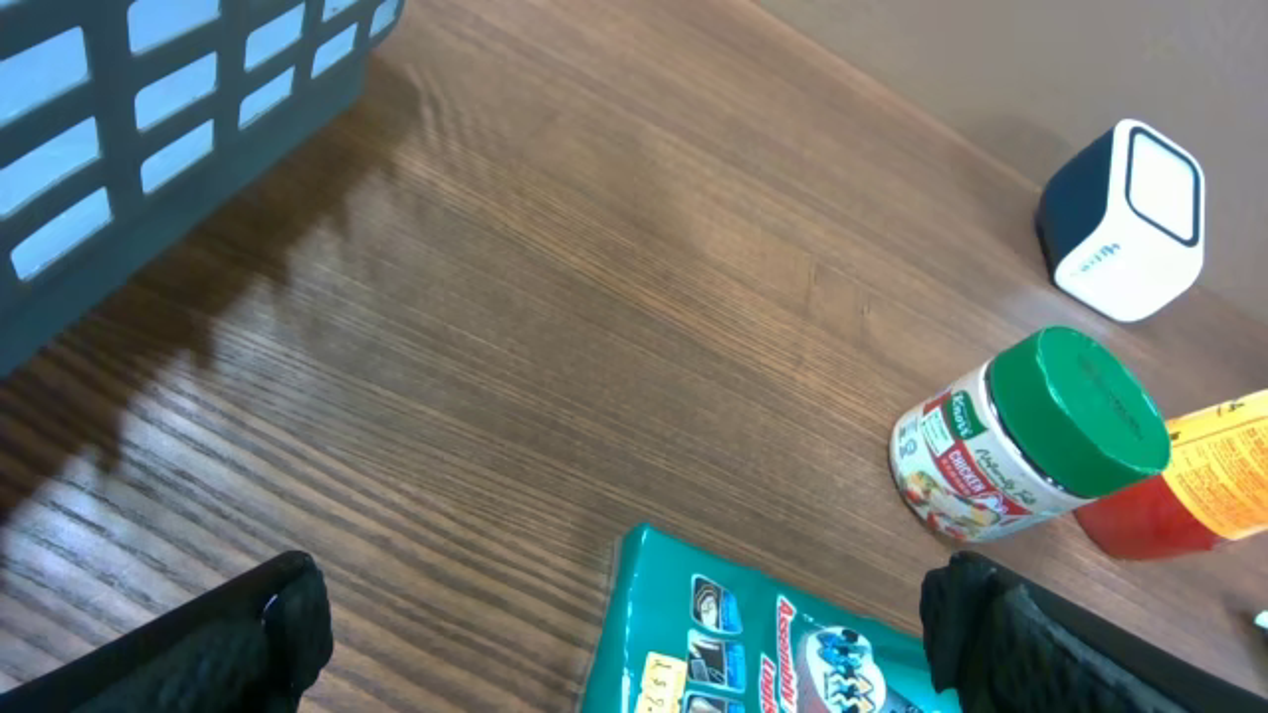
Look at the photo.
Where the jar @ (1037,436) currently is, that's where the green plastic bag @ (724,642) should go; what's the move in the camera's left/right, up/down and forward/back directions?
(A) 12.2 cm right, then 5.9 cm down, then 3.9 cm forward
(B) 12.2 cm left, then 5.9 cm up, then 3.9 cm forward
(C) 12.2 cm left, then 5.9 cm down, then 3.9 cm forward
(D) 12.2 cm right, then 5.9 cm up, then 3.9 cm forward
-> D
With the gripper fingers opening to 3 cm, is the jar @ (1037,436) too wide to fit between them?
(A) No
(B) Yes
-> B
